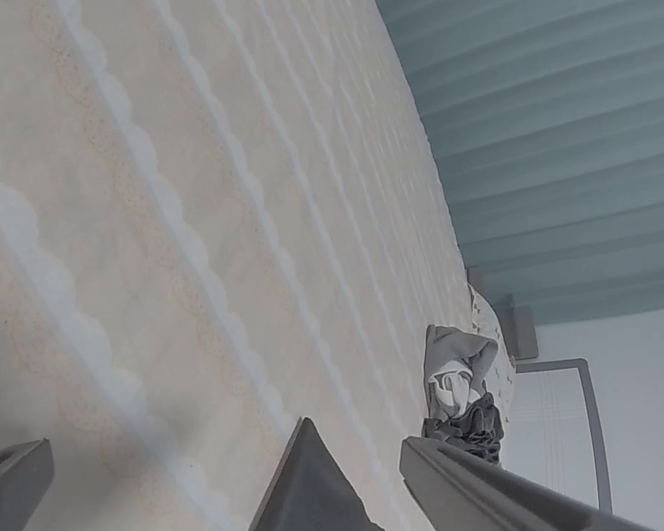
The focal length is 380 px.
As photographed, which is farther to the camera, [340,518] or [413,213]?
[413,213]

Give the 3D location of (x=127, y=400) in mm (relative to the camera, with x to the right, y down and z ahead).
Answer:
(-82, 57, 134)

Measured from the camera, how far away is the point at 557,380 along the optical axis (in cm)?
148.1

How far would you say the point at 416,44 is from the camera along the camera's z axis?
1.381 meters

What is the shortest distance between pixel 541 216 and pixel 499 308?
509mm

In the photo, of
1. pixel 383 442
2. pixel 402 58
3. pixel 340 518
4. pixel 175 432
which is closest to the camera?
pixel 175 432

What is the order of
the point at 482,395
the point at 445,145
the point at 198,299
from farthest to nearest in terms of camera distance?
the point at 445,145 > the point at 482,395 > the point at 198,299

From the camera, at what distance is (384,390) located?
0.427 m

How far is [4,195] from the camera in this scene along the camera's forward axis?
0.097 metres

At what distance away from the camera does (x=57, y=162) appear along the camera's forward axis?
119mm

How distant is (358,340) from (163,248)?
9.65 inches

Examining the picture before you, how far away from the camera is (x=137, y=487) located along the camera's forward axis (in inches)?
5.12

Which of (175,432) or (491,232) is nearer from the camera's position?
(175,432)

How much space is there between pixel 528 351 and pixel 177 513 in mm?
1838

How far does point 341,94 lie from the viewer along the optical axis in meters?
0.467

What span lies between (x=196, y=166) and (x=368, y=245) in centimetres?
27.4

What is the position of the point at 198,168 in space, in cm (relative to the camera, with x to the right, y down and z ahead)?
(-7.3, -5.5, 19.8)

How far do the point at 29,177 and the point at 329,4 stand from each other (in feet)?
1.919

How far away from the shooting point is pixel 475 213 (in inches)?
66.03

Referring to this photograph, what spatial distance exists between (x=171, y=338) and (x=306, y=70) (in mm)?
325

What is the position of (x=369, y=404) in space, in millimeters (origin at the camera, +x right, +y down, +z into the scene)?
(42, 139, 377)

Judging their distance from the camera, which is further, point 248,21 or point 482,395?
point 482,395

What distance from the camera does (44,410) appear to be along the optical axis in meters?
0.100
